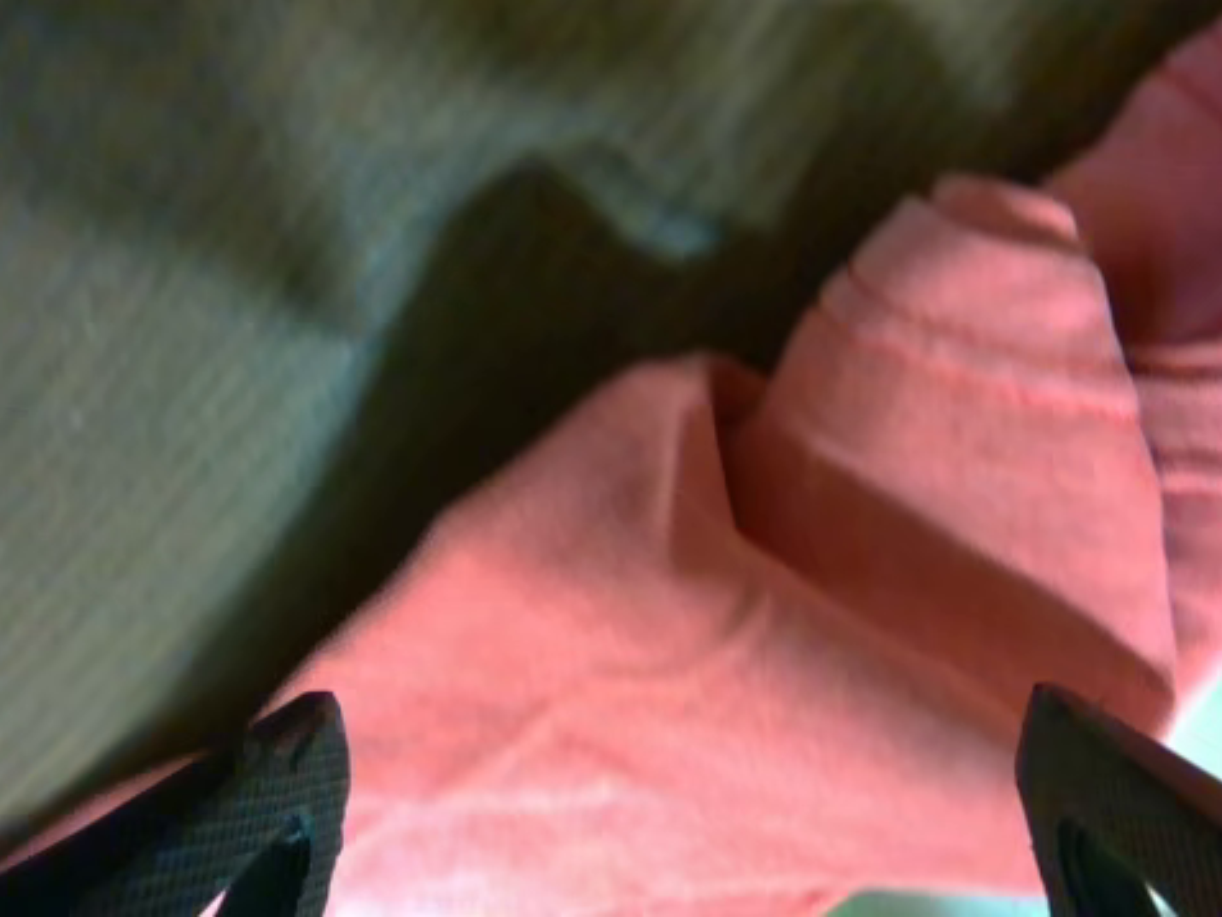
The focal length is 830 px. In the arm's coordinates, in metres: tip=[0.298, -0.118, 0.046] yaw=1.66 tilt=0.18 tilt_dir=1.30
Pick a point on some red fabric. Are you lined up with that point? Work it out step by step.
Red fabric: at (687, 669)
Going straight down, the gripper lands at: (660, 685)
Offset right in the image ≈ 0.003 m
Offset up in the image ≈ 0.003 m
Image right, in the arm's axes = (cos(yaw), sin(yaw)) = (cos(1.66), sin(1.66)) = (-0.089, 0.996)
Image up, in the arm's axes = (-sin(yaw), cos(yaw)) = (-0.996, -0.089)
Move = offset right · image right + offset up · image up = 0.003 · (-0.089, 0.996) + 0.003 · (-0.996, -0.089) = (-0.003, 0.003) m
Target = tip + move = (0.298, -0.118) + (-0.003, 0.003) = (0.295, -0.115) m
Length of the move = √((-0.003)² + 0.003²) = 0.004 m
Lined up (within 0.02 m)? 0.004 < 0.02, so yes
